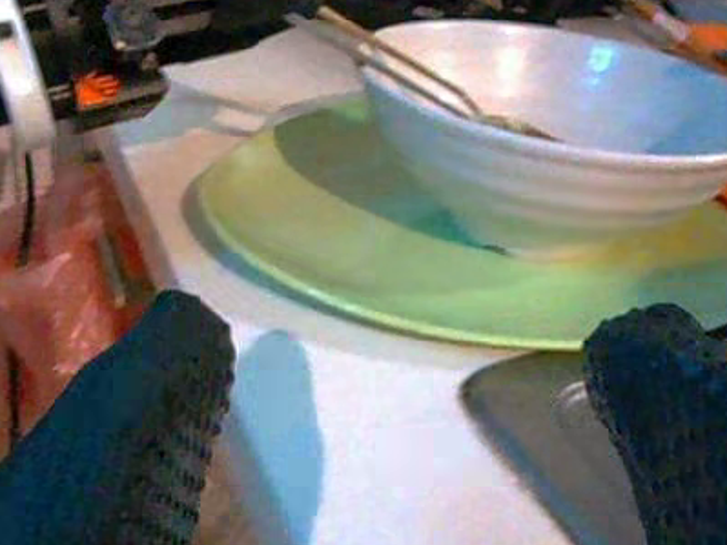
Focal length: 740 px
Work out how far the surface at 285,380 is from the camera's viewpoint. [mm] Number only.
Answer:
225
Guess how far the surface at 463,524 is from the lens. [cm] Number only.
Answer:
18.3
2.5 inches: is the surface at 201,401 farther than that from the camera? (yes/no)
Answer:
yes
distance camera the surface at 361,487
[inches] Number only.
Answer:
7.6
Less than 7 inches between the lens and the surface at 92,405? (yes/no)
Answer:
yes
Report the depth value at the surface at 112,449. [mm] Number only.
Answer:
67
